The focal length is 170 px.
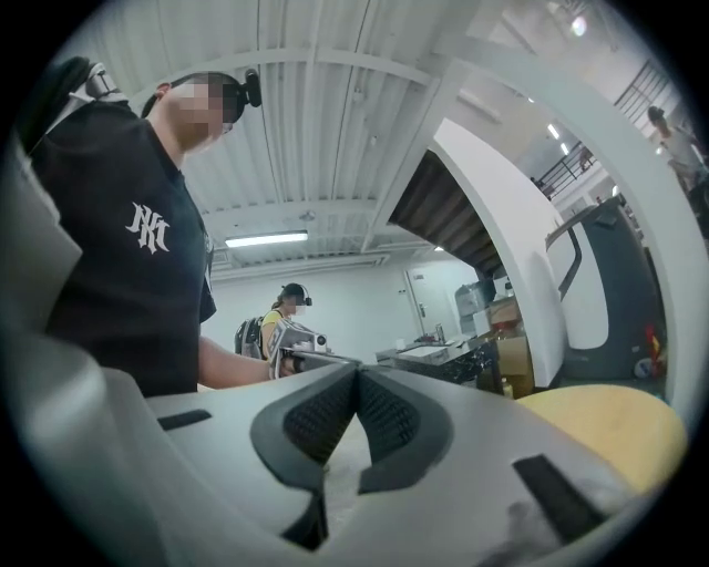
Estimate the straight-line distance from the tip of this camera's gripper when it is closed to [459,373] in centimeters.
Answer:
86.0

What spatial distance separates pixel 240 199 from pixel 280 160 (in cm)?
74.3

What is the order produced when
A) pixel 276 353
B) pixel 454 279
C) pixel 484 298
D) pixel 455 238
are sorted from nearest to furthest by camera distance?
1. pixel 276 353
2. pixel 484 298
3. pixel 455 238
4. pixel 454 279

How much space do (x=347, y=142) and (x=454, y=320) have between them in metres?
3.95

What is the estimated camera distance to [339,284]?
3.38 meters

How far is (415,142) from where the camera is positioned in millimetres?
1230

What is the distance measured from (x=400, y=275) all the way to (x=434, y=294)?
93.2 centimetres

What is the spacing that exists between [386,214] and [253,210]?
69.19 inches

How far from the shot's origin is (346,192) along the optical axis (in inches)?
78.93

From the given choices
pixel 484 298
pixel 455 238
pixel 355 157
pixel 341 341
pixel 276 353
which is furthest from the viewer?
pixel 341 341

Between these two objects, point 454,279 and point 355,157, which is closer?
point 355,157

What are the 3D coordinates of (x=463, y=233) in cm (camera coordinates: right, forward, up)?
(161.3, 218.1, 70.9)

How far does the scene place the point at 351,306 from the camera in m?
3.26

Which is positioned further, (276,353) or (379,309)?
(379,309)

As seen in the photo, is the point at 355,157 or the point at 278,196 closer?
the point at 355,157

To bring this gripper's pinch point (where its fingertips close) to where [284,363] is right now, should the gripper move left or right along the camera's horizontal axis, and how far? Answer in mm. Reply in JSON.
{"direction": "left", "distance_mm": 99}

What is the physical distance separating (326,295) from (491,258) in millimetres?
3023

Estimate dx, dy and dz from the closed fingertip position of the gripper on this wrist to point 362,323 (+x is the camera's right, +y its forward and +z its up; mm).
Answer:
(161, 3067, -782)

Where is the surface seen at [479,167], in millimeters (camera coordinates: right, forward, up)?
(1121, 1131, 1022)

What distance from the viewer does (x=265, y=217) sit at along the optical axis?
6.263 ft

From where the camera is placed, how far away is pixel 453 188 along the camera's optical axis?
1713 millimetres

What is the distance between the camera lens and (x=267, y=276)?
10.480ft

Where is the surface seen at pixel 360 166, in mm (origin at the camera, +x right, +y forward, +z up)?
(65, 1672, 1288)

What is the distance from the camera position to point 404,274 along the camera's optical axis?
3.69 m

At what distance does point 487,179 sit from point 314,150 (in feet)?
5.31

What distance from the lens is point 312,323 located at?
300.8cm

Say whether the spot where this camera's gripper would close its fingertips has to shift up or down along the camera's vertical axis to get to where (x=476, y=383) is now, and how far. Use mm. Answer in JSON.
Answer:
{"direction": "down", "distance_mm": 802}
